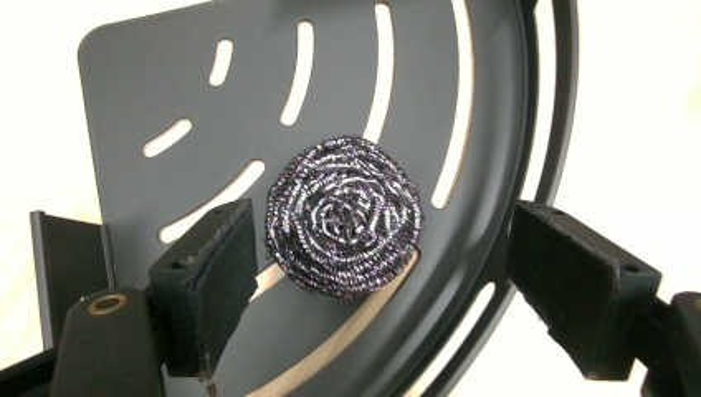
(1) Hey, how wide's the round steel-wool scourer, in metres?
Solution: 0.057
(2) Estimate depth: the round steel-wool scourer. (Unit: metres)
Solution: 0.123
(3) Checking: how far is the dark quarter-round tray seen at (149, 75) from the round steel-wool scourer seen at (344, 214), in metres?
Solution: 0.129
